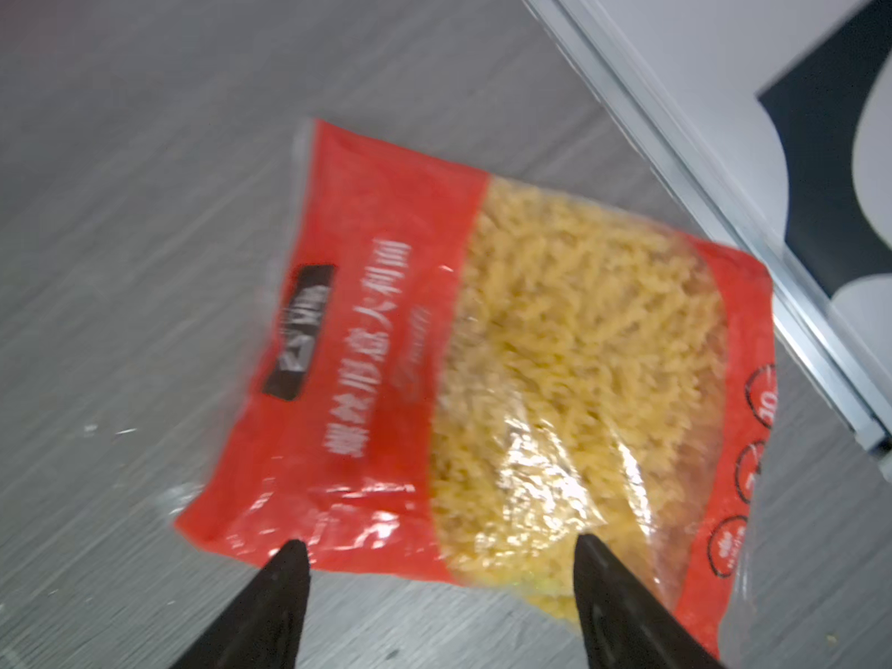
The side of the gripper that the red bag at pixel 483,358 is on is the right.
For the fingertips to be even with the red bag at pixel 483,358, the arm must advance 6 centimeters.
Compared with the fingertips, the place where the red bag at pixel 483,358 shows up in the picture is higher.
